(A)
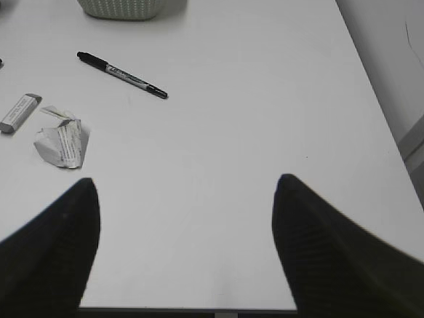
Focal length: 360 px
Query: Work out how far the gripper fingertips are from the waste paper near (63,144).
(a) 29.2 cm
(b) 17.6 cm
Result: a
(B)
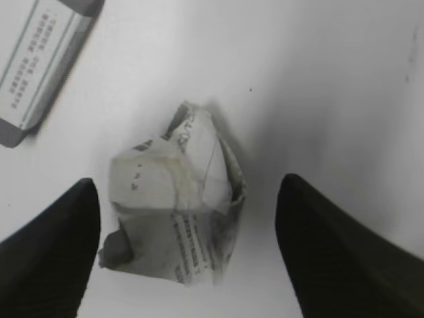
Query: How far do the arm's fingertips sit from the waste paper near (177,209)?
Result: 1.7 cm
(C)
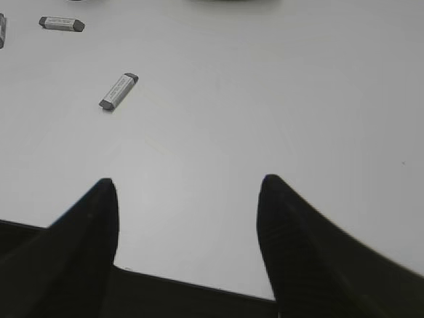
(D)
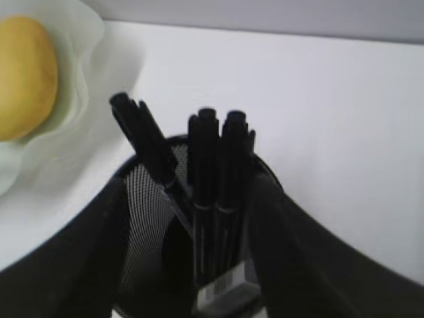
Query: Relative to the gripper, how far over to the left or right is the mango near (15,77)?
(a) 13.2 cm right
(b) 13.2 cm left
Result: b
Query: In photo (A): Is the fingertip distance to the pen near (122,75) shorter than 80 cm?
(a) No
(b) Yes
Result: b
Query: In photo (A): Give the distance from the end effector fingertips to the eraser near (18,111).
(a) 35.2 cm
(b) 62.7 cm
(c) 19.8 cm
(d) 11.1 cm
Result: a
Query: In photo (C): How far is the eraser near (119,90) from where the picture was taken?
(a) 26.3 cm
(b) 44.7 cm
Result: b
